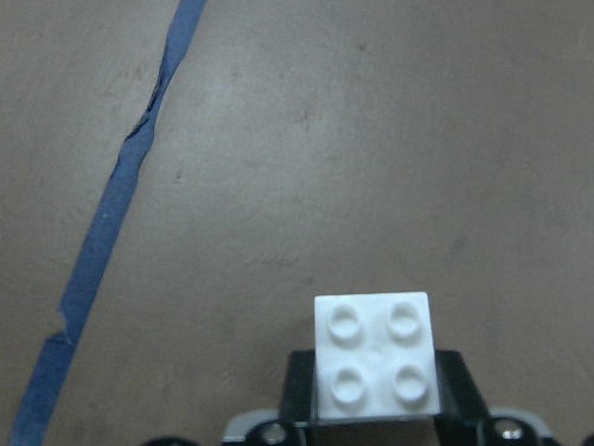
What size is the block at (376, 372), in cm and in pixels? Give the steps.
Actual size: about 3.1 cm
Endpoints: (373, 294), (378, 419)
Size in pixels = sqrt((378 - 373)^2 + (419 - 294)^2) = 125 px
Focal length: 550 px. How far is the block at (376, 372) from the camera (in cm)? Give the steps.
Depth = focal length * actual size / size in pixels = 550 * 3.1 / 125 = 13.6 cm
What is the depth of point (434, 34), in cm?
21.7
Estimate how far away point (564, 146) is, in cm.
19.8
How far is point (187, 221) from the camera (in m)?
0.18
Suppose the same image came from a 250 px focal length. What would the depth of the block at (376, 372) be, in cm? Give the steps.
Depth = focal length * actual size / size in pixels = 250 * 3.1 / 125 = 6.2 cm
